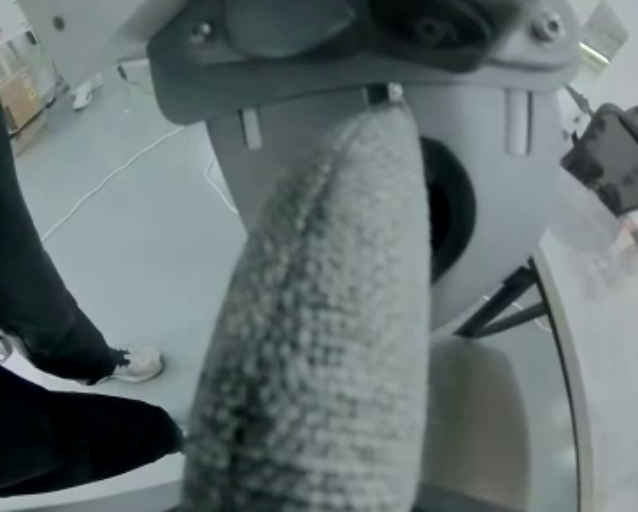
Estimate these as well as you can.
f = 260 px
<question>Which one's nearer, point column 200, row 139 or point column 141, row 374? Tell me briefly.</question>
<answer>Point column 141, row 374 is nearer.</answer>
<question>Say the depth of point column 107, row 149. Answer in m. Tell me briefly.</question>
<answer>Estimated at 1.249 metres.</answer>
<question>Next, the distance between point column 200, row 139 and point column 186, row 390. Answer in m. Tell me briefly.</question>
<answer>Looks like 1.289 metres.</answer>
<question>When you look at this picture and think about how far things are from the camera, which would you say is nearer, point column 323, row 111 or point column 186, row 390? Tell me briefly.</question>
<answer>That's point column 323, row 111.</answer>
